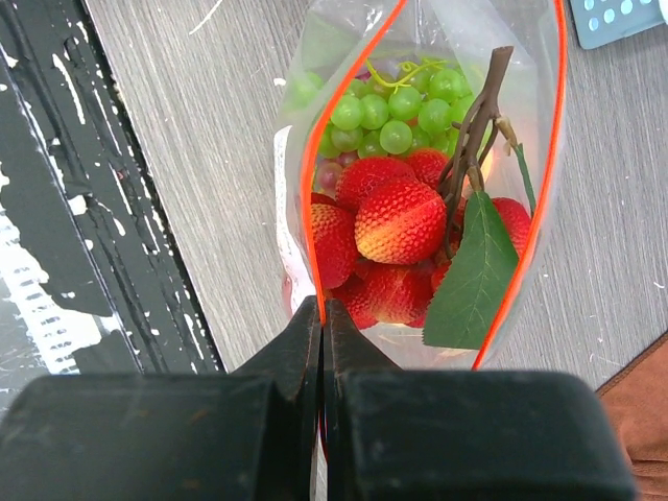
pixel 245,163 vs pixel 650,320, which is further away
Reply in plain English.

Ranking pixel 245,163 and pixel 650,320 by depth, the farther comes out as pixel 650,320.

What's the camera depth reading for pixel 137,251? Round it. Reply in plain English.

The camera sees pixel 137,251 at a depth of 32 centimeters.

How far would I have to move to get from pixel 137,251 to pixel 650,320 in a straight line? Round it. Reply in plain English.

Measured in 3D, the distance from pixel 137,251 to pixel 650,320 is 46 centimeters.

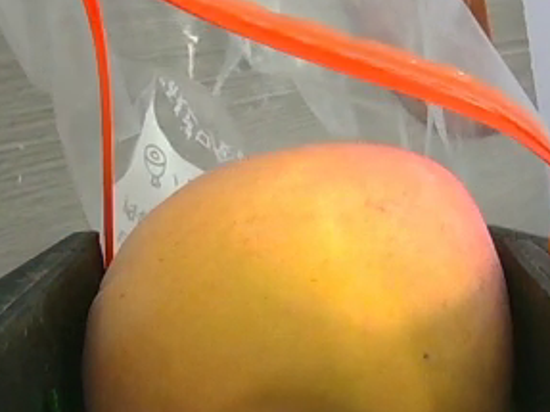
pixel 445,330 vs pixel 481,202, which is further away
Reply in plain English.

Ranking pixel 445,330 and pixel 481,202 by depth, the farther comes out as pixel 481,202.

What's the camera depth reading for pixel 468,330? Round it. Reply in plain English.

The camera sees pixel 468,330 at a depth of 11 centimeters.

How far would I have to move to get from pixel 481,202 to pixel 468,330 in a straight line? Round it. Reply in plain English.

Measured in 3D, the distance from pixel 481,202 to pixel 468,330 is 48 centimeters.

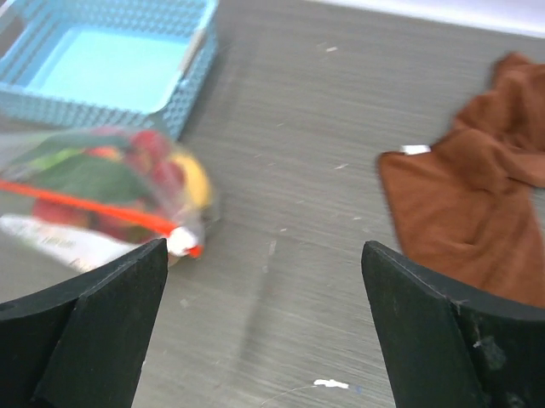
pixel 368,74 vs pixel 211,348, which is further away
Reply in plain English.

Ranking pixel 368,74 and pixel 211,348 by depth, the farther comes out as pixel 368,74.

What's the camera depth reading for pixel 482,363? Round it. Reply in plain English.

The camera sees pixel 482,363 at a depth of 7 centimeters.

How far would I have to move to get from pixel 361,210 to pixel 211,348 in a straight line? Round it. Reply in plain English.

Measured in 3D, the distance from pixel 361,210 to pixel 211,348 is 23 centimeters.

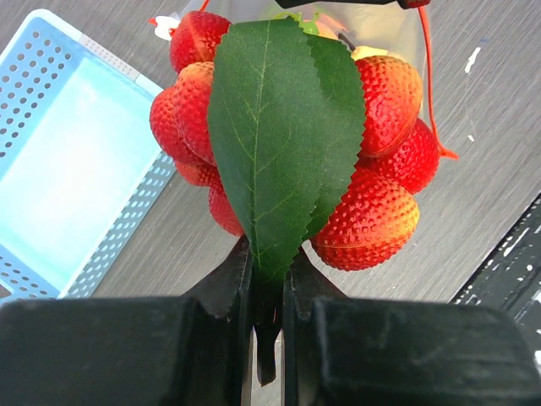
pixel 43,170 vs pixel 428,134, which is further away
Reply in plain English.

Ranking pixel 43,170 and pixel 428,134 by depth, the farther comes out as pixel 43,170.

What's the camera depth reading for pixel 305,260? Round it. Reply in plain English.

The camera sees pixel 305,260 at a depth of 11 centimeters.

How far would I have to move to get from pixel 43,170 to pixel 305,260 in a straight line? Round it. Reply in plain English.

Measured in 3D, the distance from pixel 43,170 to pixel 305,260 is 45 centimeters.

